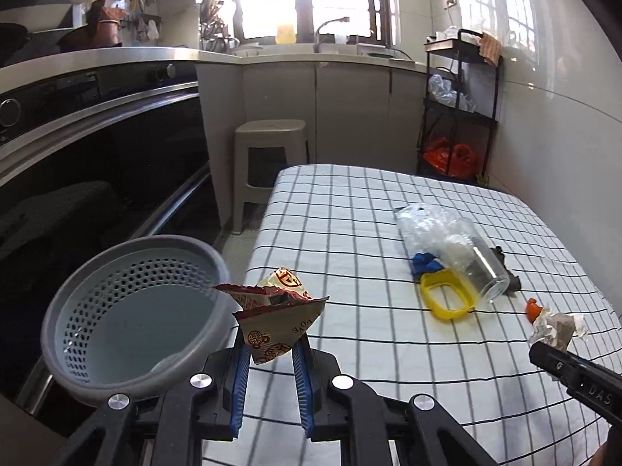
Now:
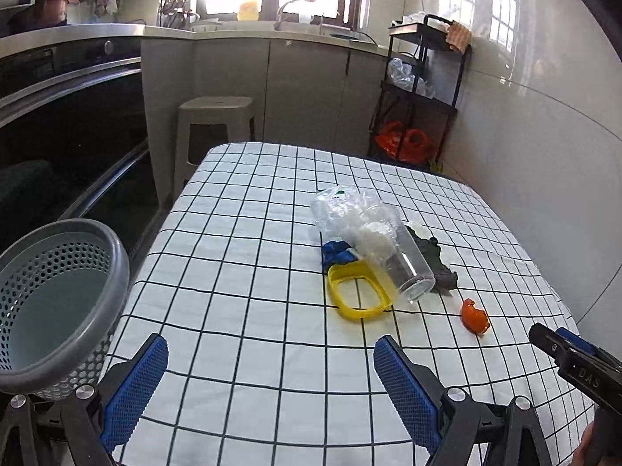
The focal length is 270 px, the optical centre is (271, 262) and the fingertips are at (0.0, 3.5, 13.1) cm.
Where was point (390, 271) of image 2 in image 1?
[470, 277]
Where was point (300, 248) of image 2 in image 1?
[391, 261]
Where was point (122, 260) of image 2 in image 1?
[229, 274]
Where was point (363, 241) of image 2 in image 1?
[447, 252]
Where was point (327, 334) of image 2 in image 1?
[427, 333]
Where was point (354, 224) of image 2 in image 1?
[439, 237]
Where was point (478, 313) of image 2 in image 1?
[539, 310]
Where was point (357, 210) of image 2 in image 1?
[439, 225]
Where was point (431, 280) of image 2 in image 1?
[506, 282]
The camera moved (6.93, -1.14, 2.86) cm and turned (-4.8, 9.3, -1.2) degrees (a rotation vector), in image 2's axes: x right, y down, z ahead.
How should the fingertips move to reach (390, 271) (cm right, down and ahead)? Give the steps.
Match in image 1: (470, 277)
Lens distortion: too large to triangulate
Depth ≈ 24.9 cm
Right of the camera ≈ 11.7 cm
Down from the camera ≈ 0.8 cm
From the fingertips = (right, down, depth) − fingertips = (11.7, 0.8, 24.9) − (0.0, 3.5, 13.1) = (11.7, -2.7, 11.8) cm
Between the fingers? no
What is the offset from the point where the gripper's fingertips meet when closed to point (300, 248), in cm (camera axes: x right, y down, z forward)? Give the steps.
Match in image 1: (391, 261)
Lens distortion: too large to triangulate
Depth ≈ 33.4 cm
Right of the camera = (x − centre x) × depth / focal length = (300 − 271) × 33.4 / 270 = 3.6 cm
Down from the camera = (y − centre y) × depth / focal length = (248 − 262) × 33.4 / 270 = -1.7 cm
From the fingertips = (right, down, depth) − fingertips = (3.6, -1.7, 33.4) − (0.0, 3.5, 13.1) = (3.6, -5.2, 20.3) cm
Between the fingers? no
